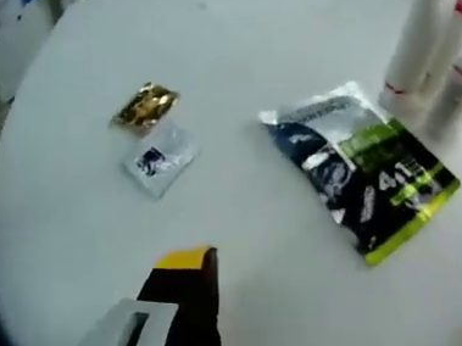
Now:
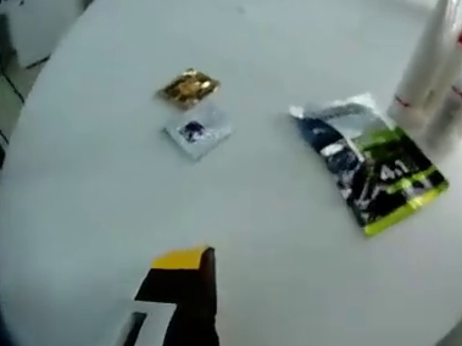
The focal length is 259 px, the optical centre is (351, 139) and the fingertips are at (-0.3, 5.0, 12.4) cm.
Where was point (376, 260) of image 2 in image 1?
[381, 286]
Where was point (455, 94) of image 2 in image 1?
[458, 75]
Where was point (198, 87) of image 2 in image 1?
[155, 103]
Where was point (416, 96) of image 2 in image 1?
[410, 81]
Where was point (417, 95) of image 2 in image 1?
[412, 79]
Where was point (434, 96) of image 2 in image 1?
[432, 79]
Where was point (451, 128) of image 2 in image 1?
[456, 115]
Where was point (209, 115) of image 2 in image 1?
[168, 138]
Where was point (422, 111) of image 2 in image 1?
[419, 97]
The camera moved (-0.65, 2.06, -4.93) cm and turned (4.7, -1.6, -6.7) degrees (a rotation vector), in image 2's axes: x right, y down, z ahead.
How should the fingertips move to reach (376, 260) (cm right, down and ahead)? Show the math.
In image 1: (381, 286)
Lens distortion: too large to triangulate
Depth by eye ≈ 19.1 cm
Right of the camera ≈ 1.9 cm
Down from the camera ≈ 9.7 cm
Offset = (right, down, depth) - fingertips = (1.9, 9.7, 19.1) - (-0.3, 5.0, 12.4) = (2.2, 4.7, 6.7) cm
Would the fingertips close on that exact spot? no
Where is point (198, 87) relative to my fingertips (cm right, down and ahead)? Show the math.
In image 1: (155, 103)
Lens distortion: too large to triangulate
Depth by eye ≈ 26.4 cm
Right of the camera ≈ -18.3 cm
Down from the camera ≈ -6.2 cm
Offset = (right, down, depth) - fingertips = (-18.3, -6.2, 26.4) - (-0.3, 5.0, 12.4) = (-18.0, -11.2, 14.0) cm
Would the fingertips close on that exact spot? no
